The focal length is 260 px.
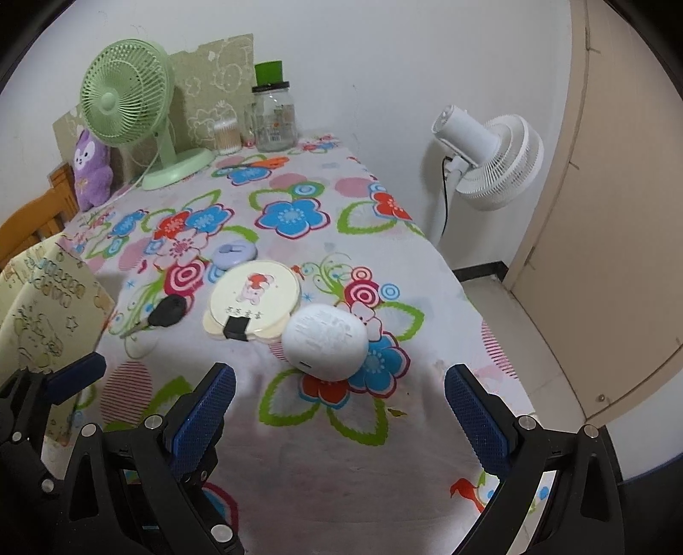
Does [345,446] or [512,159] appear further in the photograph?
[512,159]

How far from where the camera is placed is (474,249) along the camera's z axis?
1051 mm

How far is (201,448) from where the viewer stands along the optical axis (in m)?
0.07

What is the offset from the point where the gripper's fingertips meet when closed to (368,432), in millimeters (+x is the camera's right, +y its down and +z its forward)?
(15, 43, 4)

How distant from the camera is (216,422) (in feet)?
0.30

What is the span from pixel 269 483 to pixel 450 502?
10.1 centimetres

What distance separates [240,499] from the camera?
0.10 m

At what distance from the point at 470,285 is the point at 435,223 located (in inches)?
19.76

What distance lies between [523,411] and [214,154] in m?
0.65

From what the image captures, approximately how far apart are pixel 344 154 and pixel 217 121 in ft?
1.00

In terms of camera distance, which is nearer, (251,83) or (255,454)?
(255,454)

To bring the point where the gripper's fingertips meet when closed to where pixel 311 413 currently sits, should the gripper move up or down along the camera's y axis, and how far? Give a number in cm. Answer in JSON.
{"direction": "down", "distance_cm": 3.4}

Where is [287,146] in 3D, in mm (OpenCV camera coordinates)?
(-102, -288, 454)

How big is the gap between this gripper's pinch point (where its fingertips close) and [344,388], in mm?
32

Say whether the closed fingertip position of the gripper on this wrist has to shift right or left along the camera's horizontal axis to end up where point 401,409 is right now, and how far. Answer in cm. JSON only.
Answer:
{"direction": "right", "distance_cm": 3.6}

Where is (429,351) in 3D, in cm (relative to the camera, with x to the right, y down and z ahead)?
(6.1, 4.0, 16.7)

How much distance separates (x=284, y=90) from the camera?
374 mm

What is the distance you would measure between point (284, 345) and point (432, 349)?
9.8 centimetres

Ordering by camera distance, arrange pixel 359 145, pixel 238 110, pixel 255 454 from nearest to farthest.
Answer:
1. pixel 255 454
2. pixel 238 110
3. pixel 359 145

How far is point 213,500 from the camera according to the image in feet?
0.33

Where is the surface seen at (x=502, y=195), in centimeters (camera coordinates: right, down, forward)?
(36.8, -21.7, 47.9)

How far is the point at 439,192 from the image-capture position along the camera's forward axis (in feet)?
2.56

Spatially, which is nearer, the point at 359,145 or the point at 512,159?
the point at 512,159

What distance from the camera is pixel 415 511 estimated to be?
0.10m

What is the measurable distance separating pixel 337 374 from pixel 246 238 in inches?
6.98

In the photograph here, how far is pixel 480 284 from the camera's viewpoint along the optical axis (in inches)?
47.49

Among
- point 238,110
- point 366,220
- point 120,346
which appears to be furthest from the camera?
point 238,110
